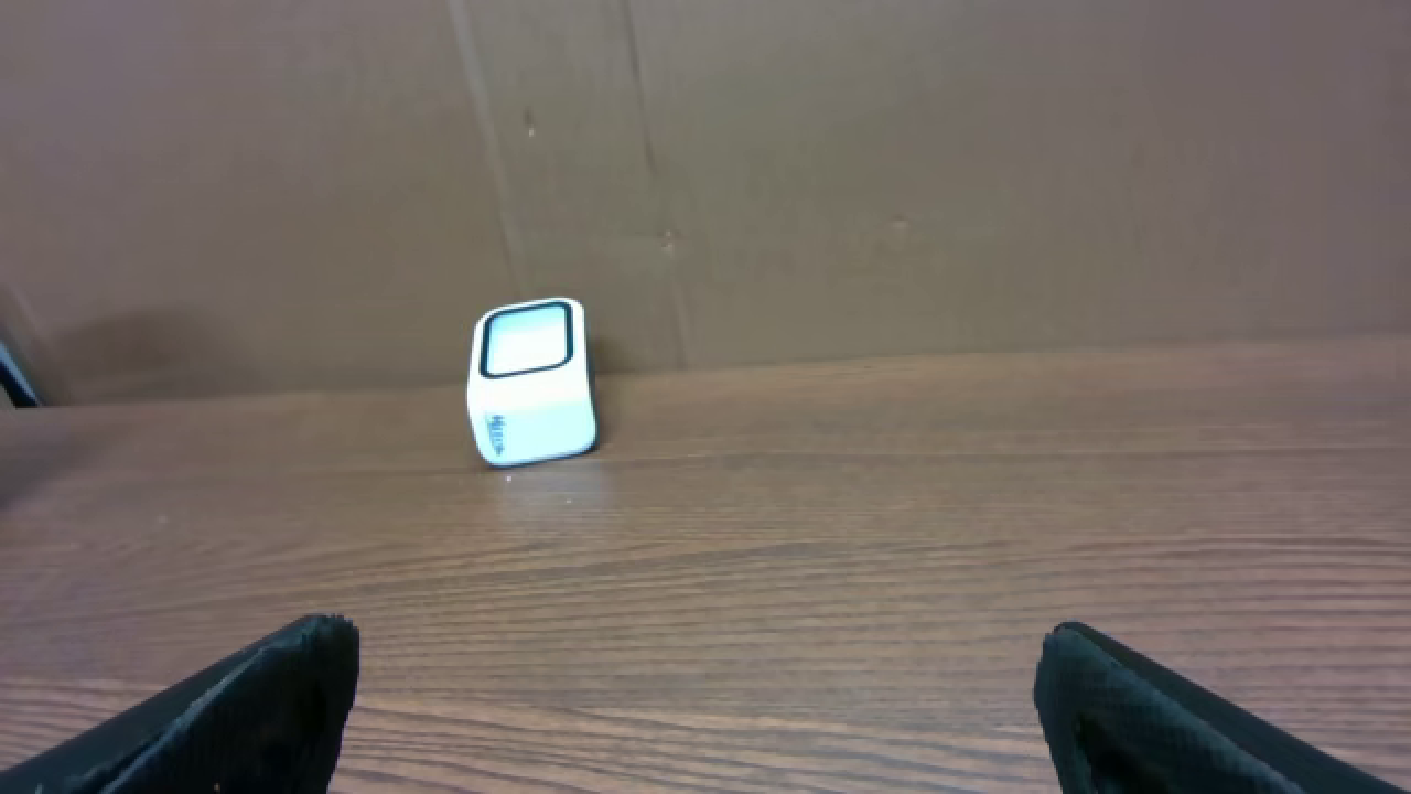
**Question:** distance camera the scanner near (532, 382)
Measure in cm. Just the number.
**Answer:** 51.5

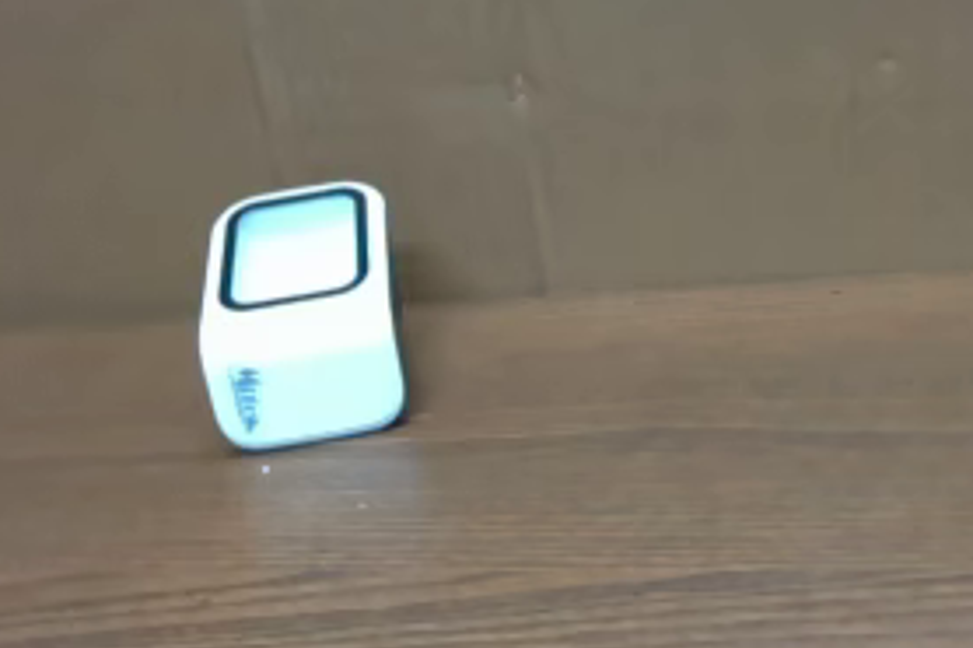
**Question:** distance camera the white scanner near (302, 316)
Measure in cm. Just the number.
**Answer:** 50.6

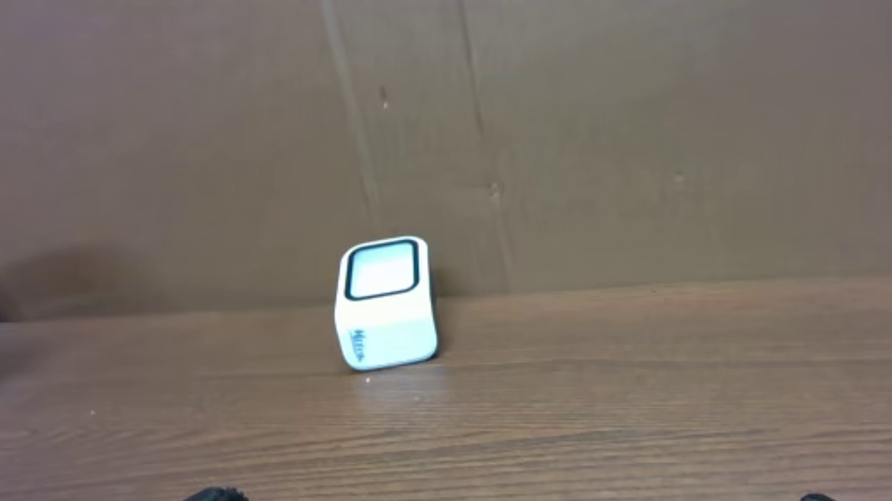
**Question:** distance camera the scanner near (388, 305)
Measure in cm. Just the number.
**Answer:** 53.9

